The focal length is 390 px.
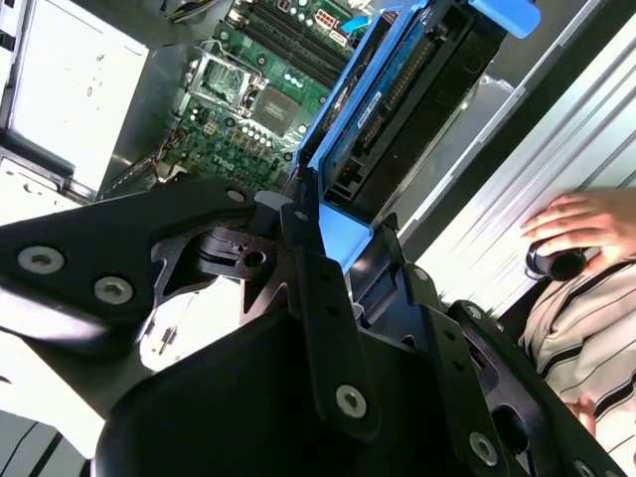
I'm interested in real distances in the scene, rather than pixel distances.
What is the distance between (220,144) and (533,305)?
0.494 meters

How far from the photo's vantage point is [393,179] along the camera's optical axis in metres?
0.144

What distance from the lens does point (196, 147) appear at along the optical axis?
45.0 centimetres

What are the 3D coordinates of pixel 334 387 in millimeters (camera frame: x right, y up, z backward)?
(3, -25, -65)

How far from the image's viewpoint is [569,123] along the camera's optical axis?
443 mm

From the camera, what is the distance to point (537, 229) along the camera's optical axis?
48.6 centimetres

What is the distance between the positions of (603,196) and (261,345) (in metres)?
0.526

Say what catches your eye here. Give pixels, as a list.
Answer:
- disk [350,130]

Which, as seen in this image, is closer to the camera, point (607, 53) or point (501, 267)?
point (607, 53)

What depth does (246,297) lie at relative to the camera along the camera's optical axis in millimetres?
109

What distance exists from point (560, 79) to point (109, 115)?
1.063 ft

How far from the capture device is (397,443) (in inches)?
2.67

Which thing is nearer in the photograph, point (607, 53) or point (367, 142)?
point (367, 142)

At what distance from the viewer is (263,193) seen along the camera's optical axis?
126 mm

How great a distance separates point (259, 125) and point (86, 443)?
408 mm

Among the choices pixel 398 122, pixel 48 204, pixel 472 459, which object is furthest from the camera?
pixel 48 204

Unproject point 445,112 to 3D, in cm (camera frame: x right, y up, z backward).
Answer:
(4.4, 4.2, -13.3)

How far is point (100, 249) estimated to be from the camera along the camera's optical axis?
0.072m
